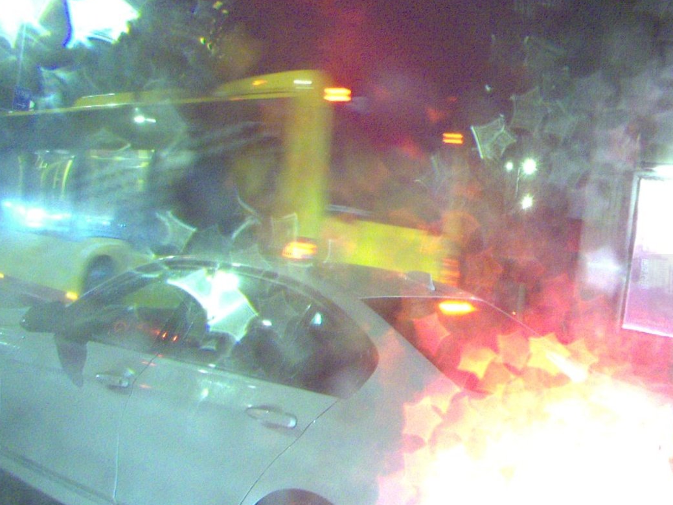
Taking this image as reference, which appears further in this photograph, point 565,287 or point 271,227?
point 565,287

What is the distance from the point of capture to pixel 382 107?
611 centimetres

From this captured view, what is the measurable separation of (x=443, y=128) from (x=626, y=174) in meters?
5.24

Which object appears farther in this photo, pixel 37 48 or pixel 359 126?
pixel 37 48

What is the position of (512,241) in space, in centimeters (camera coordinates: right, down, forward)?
(461, -29, 1625)

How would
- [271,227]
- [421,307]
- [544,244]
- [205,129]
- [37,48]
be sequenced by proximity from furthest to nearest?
[37,48]
[544,244]
[205,129]
[271,227]
[421,307]

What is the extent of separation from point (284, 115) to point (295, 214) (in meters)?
0.96

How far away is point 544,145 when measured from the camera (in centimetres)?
3567

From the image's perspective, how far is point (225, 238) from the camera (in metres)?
6.63

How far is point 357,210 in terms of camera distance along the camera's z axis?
19.8ft

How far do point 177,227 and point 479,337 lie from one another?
6189mm

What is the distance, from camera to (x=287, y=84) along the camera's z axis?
20.2 ft

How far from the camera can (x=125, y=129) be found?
26.0 ft

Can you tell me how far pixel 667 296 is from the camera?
974cm

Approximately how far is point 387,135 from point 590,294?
6.22 m

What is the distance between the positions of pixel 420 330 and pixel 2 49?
27.6 meters

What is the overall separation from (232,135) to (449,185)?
2329mm

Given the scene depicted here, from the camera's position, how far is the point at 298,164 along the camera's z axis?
5.97 meters

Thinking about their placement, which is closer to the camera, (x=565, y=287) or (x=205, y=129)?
(x=205, y=129)

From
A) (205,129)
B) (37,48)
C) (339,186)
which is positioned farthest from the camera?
(37,48)

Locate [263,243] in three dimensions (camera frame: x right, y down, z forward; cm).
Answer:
(-65, -8, 613)

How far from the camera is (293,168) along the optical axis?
6143 millimetres

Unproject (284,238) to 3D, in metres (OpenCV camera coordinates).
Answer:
(-0.45, -0.12, 5.90)
